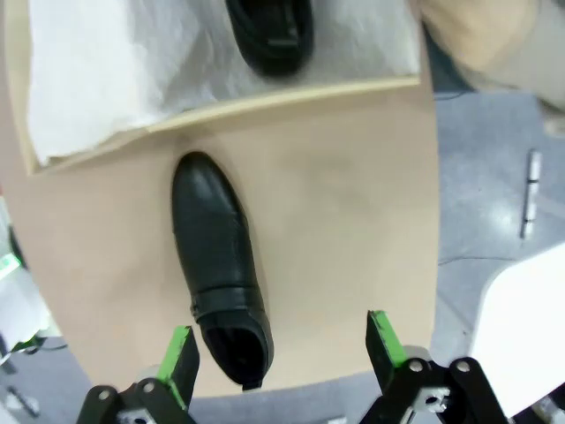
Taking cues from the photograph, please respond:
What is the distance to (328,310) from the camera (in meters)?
0.399

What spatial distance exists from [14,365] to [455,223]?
290.7 cm

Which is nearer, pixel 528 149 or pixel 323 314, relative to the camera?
pixel 323 314

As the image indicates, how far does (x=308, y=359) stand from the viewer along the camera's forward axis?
43.3 cm

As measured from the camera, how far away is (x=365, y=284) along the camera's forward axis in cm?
38.0

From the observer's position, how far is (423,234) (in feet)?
1.138

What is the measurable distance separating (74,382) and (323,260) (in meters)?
1.989

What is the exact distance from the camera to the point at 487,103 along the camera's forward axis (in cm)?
101.5

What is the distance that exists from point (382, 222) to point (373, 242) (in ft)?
0.088

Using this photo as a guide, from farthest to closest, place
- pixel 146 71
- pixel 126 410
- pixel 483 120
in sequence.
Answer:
pixel 483 120 → pixel 146 71 → pixel 126 410

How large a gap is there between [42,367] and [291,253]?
214.2 cm

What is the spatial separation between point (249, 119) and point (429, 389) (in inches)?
11.45

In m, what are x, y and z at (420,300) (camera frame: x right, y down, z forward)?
(0.189, 0.101, 0.379)

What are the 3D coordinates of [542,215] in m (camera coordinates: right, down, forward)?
(1.232, -0.029, 1.113)

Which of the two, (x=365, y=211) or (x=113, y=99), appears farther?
(x=365, y=211)

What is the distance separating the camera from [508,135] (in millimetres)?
1043

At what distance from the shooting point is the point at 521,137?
3.391ft

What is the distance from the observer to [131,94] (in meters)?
0.198

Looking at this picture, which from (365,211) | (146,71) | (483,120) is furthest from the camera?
(483,120)

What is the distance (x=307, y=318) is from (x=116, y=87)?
342 mm

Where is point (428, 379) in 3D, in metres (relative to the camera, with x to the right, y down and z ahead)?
(0.047, 0.048, 0.083)

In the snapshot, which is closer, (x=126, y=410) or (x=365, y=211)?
(x=126, y=410)

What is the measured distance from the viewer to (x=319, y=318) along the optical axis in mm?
405
